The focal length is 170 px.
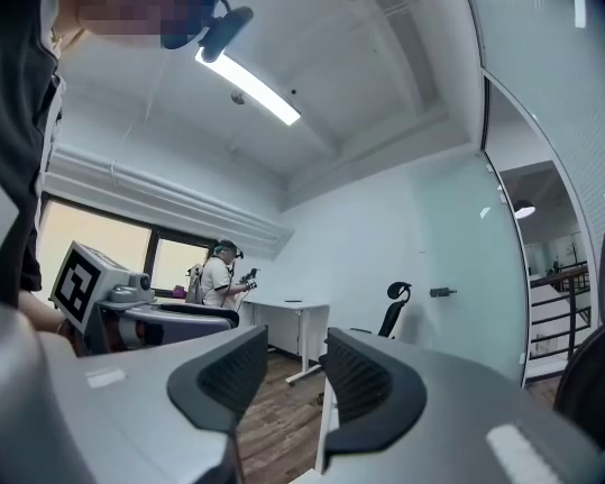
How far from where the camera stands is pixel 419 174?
5.365 ft

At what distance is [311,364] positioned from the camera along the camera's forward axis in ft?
6.64

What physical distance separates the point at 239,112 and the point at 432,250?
2.99 m

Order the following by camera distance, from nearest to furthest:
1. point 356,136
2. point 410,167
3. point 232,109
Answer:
point 410,167
point 232,109
point 356,136

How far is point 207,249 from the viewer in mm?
2516

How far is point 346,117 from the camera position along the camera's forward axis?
87.33 inches

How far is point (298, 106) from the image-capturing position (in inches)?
80.79

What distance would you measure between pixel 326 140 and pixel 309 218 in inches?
49.64

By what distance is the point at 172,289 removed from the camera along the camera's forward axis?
6.641ft

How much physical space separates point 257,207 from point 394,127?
2.54 meters

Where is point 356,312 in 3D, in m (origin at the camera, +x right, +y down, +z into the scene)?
(0.629, 0.823, 1.832)

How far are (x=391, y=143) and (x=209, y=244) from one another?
3123mm

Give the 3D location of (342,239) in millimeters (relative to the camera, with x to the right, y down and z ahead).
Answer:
(533, -31, 2190)

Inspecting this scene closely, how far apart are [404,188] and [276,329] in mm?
2737

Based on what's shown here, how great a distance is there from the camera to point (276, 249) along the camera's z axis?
310.0 centimetres

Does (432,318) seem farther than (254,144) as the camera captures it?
No

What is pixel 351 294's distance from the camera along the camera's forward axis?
192.6 cm

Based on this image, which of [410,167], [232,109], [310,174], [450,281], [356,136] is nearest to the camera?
[450,281]

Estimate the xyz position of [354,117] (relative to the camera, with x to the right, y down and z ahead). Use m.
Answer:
(0.794, -1.917, 2.206)

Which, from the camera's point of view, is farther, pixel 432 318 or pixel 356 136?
pixel 356 136

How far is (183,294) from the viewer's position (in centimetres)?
207.7

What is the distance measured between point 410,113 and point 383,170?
1.06m

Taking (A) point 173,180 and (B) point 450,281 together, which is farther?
(A) point 173,180
